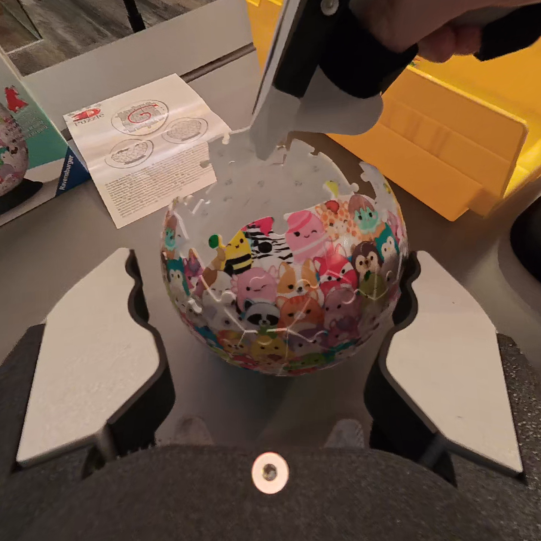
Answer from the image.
Say the depth of the yellow bin at (458,135). 19.5 centimeters
If I drew a straight line from the yellow bin at (458,135) to the instruction leaflet at (147,147), how long would it be? 28.7 centimeters
Give me the range from the camera to the puzzle ball at (287,291). 10.8 centimeters
The spot at (183,6) is how far from the camera? 212.5 centimeters
how much deeper in the frame is the instruction leaflet at (147,147) than the spot at (186,273) 19.7 centimeters
Is the spot at (506,43) farther from the camera than the spot at (53,135)? No
